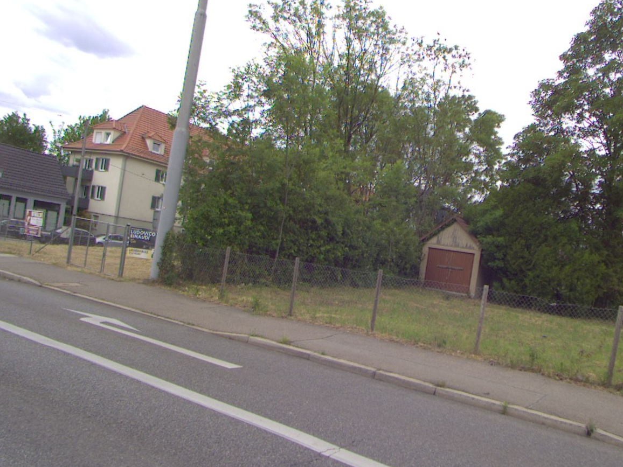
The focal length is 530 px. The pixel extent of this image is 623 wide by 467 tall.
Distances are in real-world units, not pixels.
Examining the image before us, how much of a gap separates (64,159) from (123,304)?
62.2m

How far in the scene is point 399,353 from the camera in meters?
9.24

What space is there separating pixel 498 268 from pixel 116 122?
48.2 m

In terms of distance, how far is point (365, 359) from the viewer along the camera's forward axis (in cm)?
839

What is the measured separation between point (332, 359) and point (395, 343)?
2271 millimetres

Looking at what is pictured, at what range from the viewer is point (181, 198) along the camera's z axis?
55.8 ft

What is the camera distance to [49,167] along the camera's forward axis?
5370 cm

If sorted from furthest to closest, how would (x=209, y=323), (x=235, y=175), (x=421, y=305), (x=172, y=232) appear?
(x=421, y=305)
(x=235, y=175)
(x=172, y=232)
(x=209, y=323)

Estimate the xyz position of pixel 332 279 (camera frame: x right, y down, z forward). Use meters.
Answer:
(0.82, 1.71, 20.38)

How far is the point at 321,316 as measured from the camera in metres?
12.2

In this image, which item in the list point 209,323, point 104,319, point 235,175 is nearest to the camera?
point 104,319

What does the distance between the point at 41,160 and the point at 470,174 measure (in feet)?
130

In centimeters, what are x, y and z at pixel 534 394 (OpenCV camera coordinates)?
(323, 223, 725)

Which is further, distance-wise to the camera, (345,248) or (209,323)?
(345,248)

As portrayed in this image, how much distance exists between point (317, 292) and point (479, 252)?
10.7 metres

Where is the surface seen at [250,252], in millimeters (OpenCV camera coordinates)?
(-2028, 638, 18484)

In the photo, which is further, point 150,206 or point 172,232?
point 150,206

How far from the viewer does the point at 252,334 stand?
9.42 meters

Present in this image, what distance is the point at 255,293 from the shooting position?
15490 millimetres

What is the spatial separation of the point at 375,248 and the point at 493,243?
6.39 metres

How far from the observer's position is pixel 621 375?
8.95 meters

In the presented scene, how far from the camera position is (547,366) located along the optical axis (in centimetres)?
884

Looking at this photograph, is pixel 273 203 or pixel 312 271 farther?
pixel 312 271
